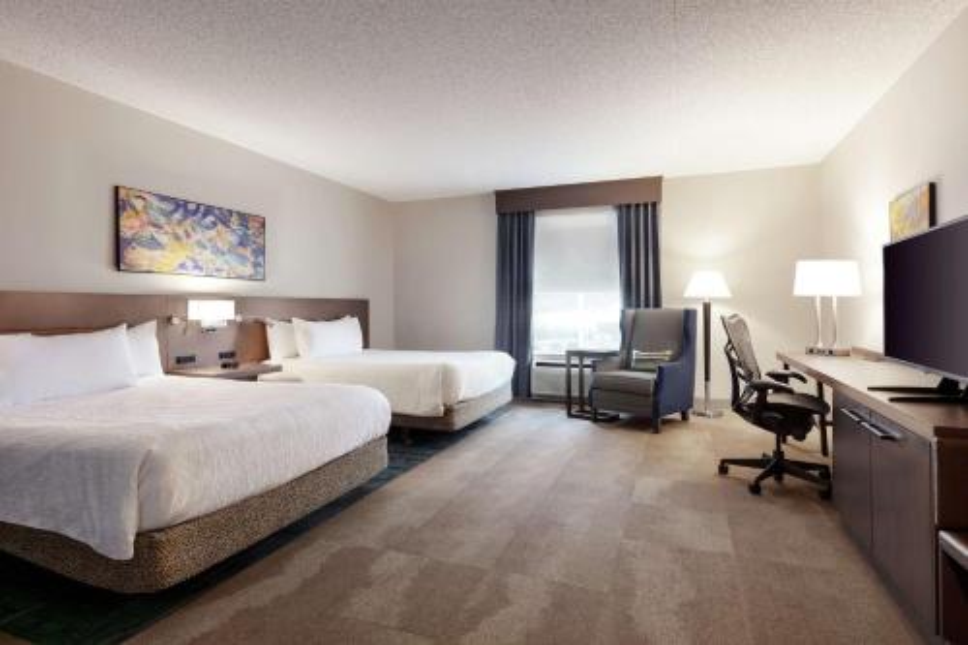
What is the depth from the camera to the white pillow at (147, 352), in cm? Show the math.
Edges: (141, 322), (148, 377)
Real size across the line of sight ≈ 39.1 cm
Apparent size = √((148 − 141)² + (377 − 322)²) = 55 px
Focal length ≈ 500 px
Distance from the camera = focal length × real size ÷ apparent size = 500 × 39.1 ÷ 55 = 355.5 cm
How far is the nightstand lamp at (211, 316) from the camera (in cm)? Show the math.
Edges: (186, 314), (235, 314)
Real size across the line of sight ≈ 38.3 cm
Apparent size = 235 − 186 = 49 px
Distance from the camera = focal length × real size ÷ apparent size = 500 × 38.3 ÷ 49 = 390.8 cm
